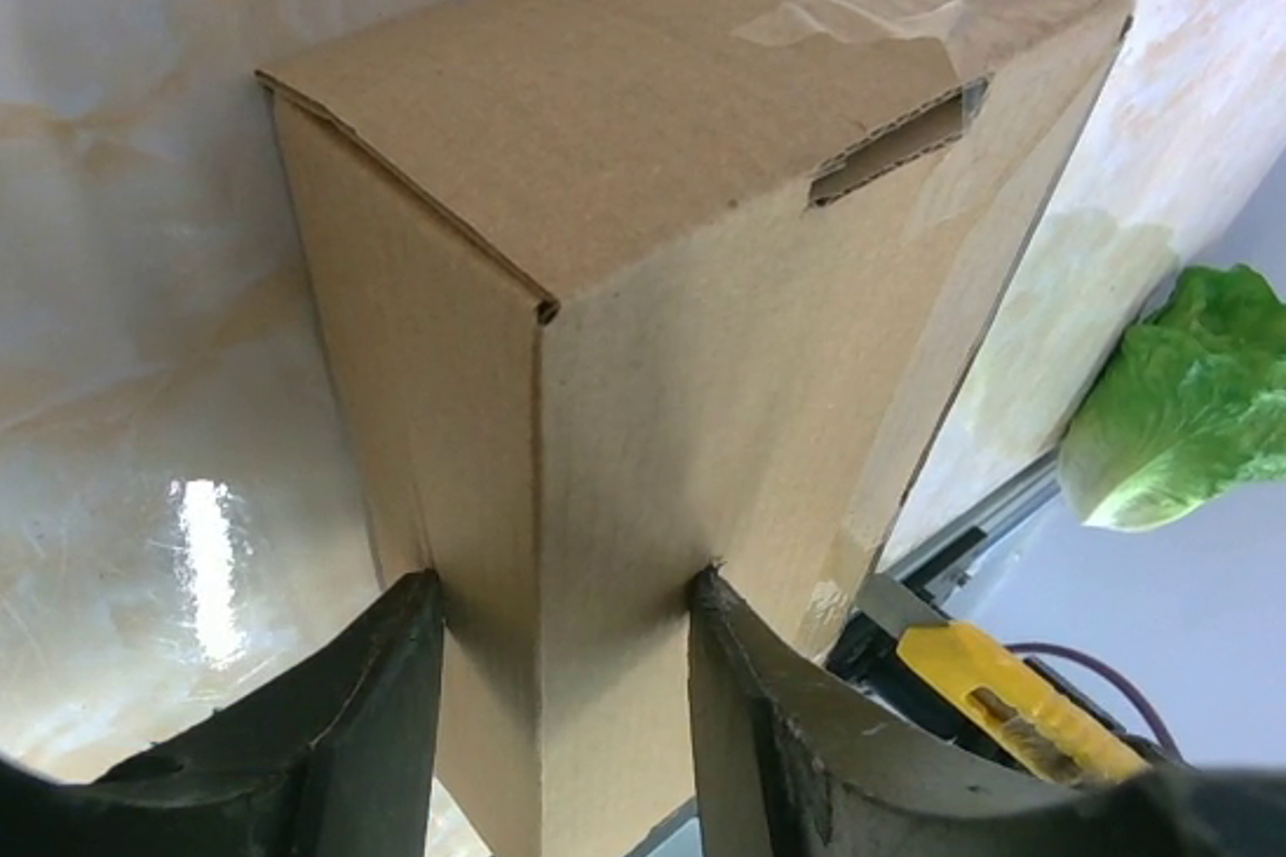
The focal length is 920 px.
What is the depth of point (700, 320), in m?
0.091
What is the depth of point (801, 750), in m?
0.078
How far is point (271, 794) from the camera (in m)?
0.065
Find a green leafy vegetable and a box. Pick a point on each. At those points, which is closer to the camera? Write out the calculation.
Green leafy vegetable: pixel (1188, 414), depth: about 50.0 cm
Box: pixel (667, 210), depth: about 8.1 cm
Comparison: 8.1 < 50.0
Answer: box
